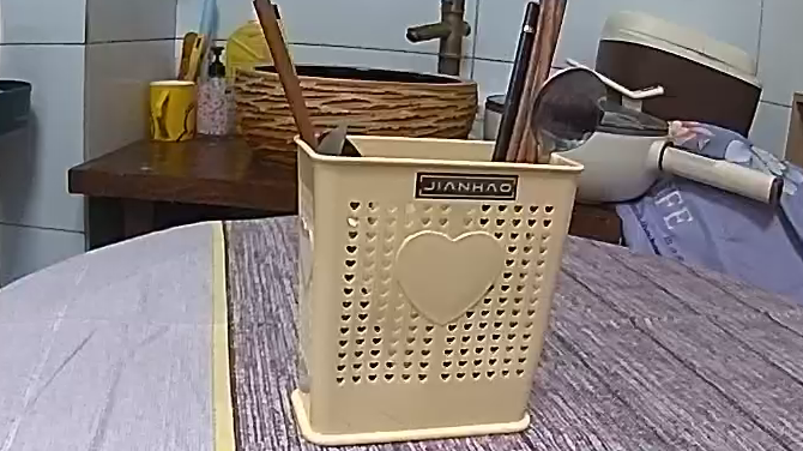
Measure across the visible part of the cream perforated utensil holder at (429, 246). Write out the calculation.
Actual size ≈ 13.5 cm
Edge pixels: (298, 289), (551, 294)
Apparent size = sqrt((551 - 298)^2 + (294 - 289)^2) = 253 px
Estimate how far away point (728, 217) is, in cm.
88.0
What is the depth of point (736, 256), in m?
0.855
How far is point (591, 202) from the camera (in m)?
0.987
